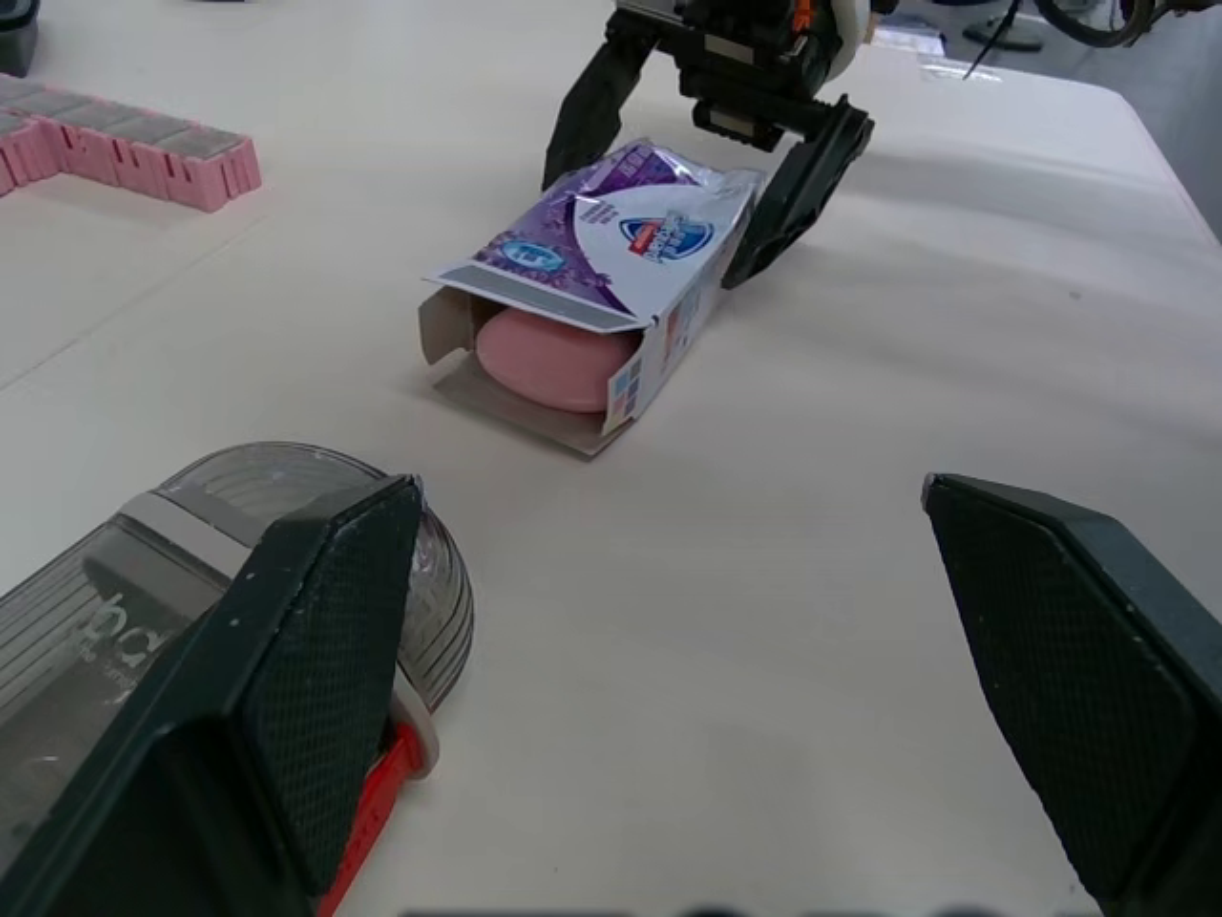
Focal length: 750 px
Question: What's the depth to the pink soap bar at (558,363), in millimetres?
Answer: 199

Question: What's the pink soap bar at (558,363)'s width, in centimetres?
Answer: 2

